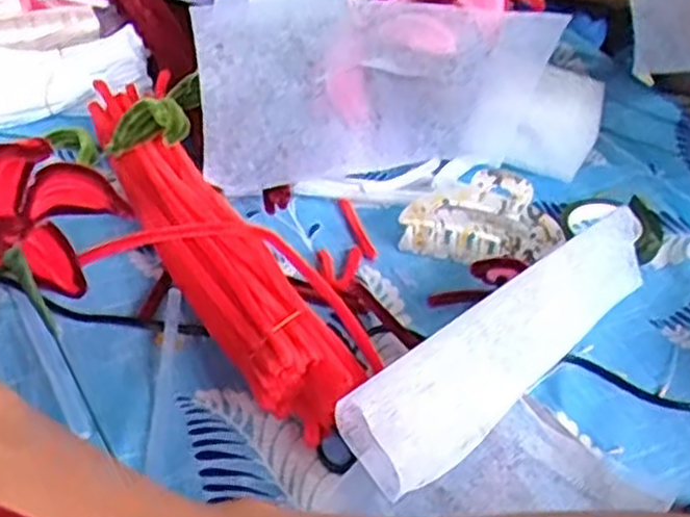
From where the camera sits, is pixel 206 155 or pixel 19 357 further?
pixel 206 155

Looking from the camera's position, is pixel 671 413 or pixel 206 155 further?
pixel 206 155

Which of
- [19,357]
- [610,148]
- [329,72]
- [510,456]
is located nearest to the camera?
[510,456]

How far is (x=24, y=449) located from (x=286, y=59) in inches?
14.15

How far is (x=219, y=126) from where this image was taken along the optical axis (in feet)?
1.664

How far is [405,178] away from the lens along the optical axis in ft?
1.845

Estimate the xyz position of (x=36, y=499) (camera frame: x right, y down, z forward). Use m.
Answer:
(-0.066, 0.052, 0.175)

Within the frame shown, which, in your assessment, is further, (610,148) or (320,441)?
(610,148)

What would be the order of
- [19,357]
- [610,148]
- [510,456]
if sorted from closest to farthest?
[510,456] < [19,357] < [610,148]

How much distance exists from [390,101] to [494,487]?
0.236m

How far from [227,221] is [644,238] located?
0.263m

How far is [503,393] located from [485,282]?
0.086m

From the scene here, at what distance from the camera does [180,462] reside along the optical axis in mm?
398

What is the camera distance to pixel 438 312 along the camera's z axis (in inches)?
18.80

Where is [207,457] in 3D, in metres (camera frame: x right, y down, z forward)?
(-0.067, 0.098, 0.401)

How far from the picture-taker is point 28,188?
426mm

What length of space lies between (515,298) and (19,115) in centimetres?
39.3

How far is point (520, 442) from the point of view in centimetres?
40.3

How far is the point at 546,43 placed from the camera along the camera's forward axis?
20.07 inches

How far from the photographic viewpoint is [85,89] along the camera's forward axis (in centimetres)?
59.2

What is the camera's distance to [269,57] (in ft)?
1.642

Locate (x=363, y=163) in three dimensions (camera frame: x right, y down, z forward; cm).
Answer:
(1.2, -5.8, 50.3)

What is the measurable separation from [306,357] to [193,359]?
8.4 centimetres
